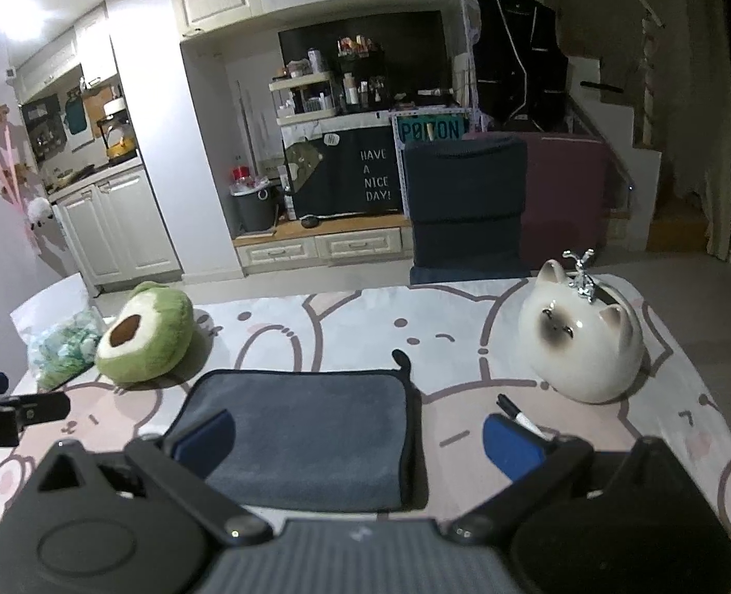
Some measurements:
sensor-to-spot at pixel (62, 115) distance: 2.1 m.
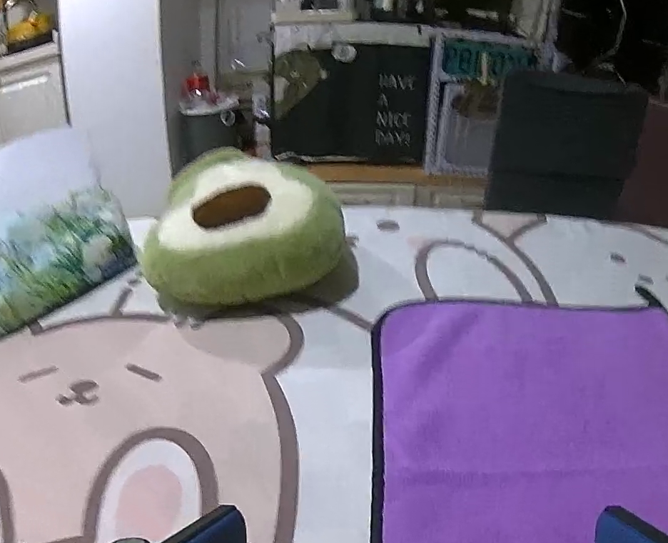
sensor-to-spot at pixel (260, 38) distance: 2.3 m.
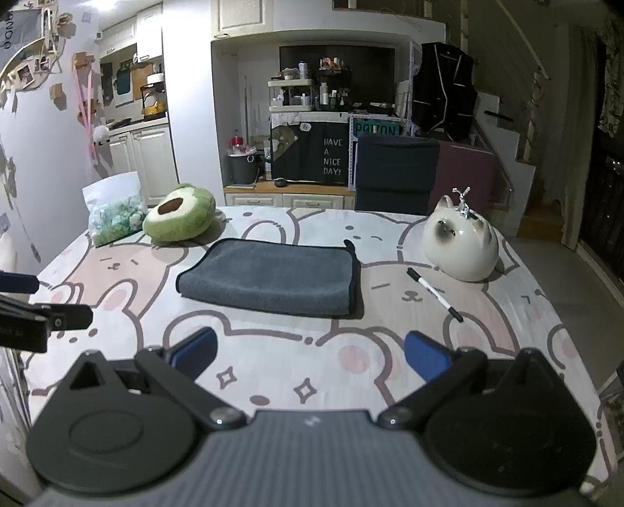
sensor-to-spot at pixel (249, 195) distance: 2.3 m.
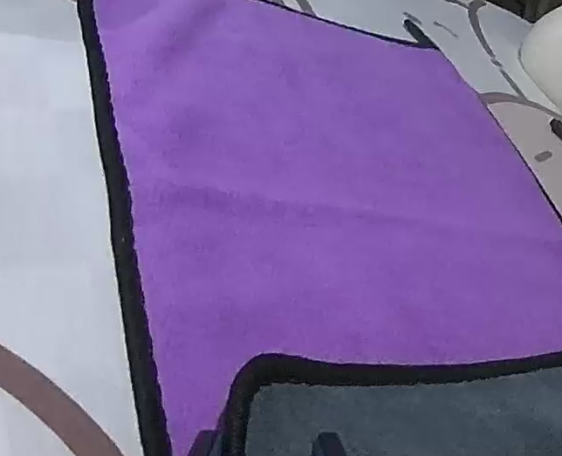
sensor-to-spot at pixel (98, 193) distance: 0.2 m.
